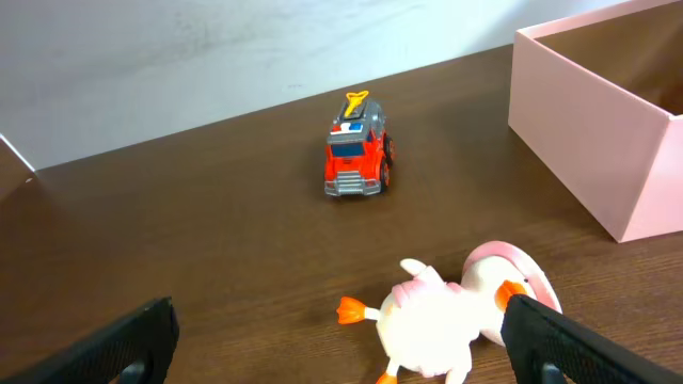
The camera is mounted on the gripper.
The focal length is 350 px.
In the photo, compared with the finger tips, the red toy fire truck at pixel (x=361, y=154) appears higher.
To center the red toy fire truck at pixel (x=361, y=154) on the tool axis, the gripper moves 2 cm right and 4 cm down.
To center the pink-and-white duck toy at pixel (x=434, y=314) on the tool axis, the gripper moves 5 cm right and 7 cm down.
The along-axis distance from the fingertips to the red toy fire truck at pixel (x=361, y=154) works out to 24 cm.
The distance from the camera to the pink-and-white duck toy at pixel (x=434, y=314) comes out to 19 cm.
